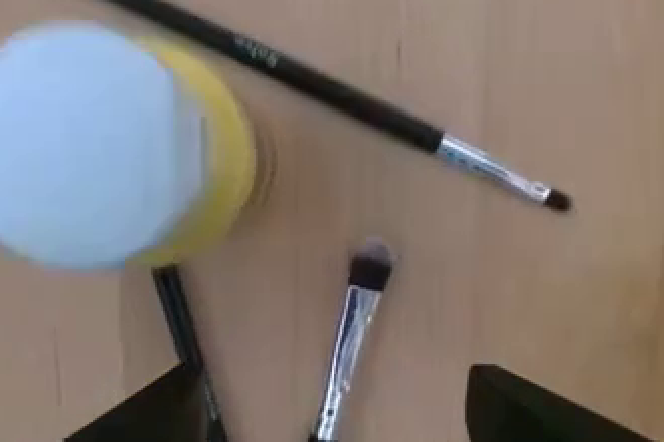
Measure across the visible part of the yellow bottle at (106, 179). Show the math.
Actual span ≈ 2.6 cm
Endpoints: (106, 27), (106, 268)
Span in pixels = 268 - 27 = 241 px
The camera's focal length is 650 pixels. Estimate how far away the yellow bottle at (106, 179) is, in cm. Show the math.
Distance from the camera = focal length × actual span / span in pixels = 650 × 2.6 / 241 = 7.0 cm
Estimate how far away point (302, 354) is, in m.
0.17
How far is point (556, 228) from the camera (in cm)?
16.5
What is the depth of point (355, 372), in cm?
17.4
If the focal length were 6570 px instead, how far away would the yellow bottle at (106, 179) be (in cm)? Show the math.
Distance from the camera = focal length × actual span / span in pixels = 6570 × 2.6 / 241 = 70.9 cm
